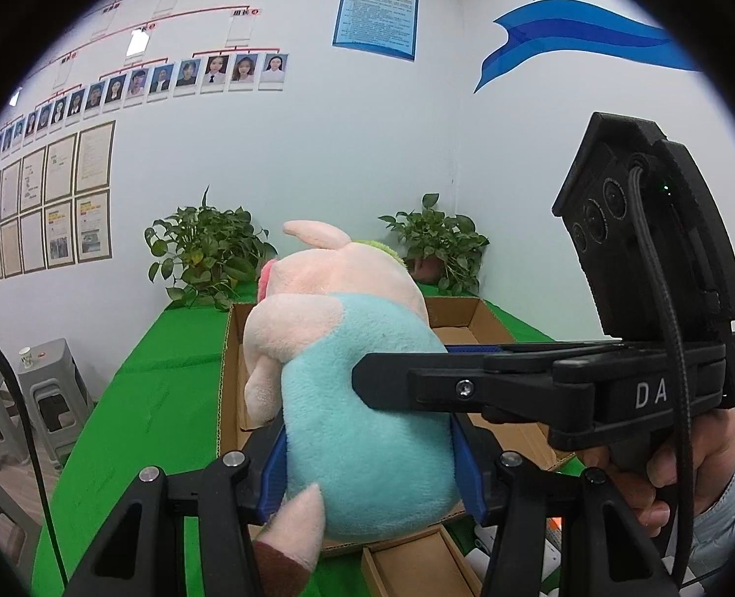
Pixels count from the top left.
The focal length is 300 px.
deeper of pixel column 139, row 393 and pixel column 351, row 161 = pixel column 351, row 161
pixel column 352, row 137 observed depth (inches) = 45.8
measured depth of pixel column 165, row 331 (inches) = 25.6
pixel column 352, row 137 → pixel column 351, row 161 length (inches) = 4.2
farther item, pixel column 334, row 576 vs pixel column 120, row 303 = pixel column 120, row 303
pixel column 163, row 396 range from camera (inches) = 16.4
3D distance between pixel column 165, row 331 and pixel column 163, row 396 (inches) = 11.8
